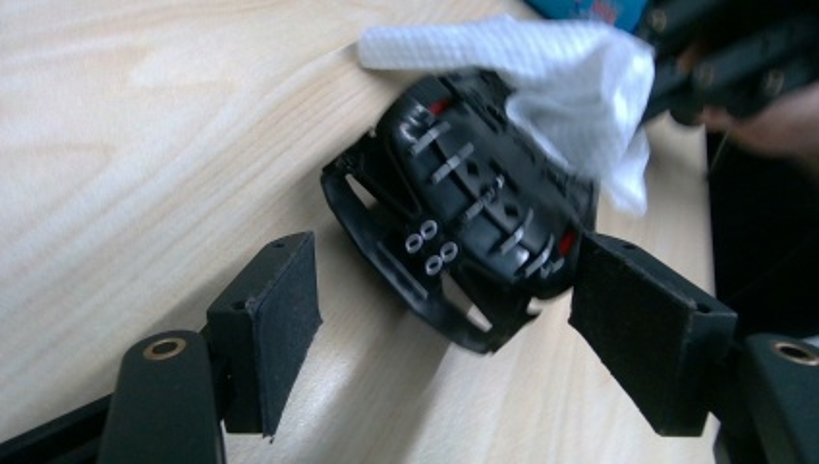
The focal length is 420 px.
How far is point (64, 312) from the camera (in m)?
0.086
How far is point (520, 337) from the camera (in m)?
0.146
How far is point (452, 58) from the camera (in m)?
0.151
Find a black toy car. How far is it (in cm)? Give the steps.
Pixel: (454, 232)
Edge pixels: (384, 114), (548, 299)
Apparent size = sqrt((548 - 384)^2 + (299 - 114)^2) = 247 px
Actual size ≈ 5.6 cm
Depth = focal length * actual size / apparent size = 420 * 5.6 / 247 = 9.5 cm
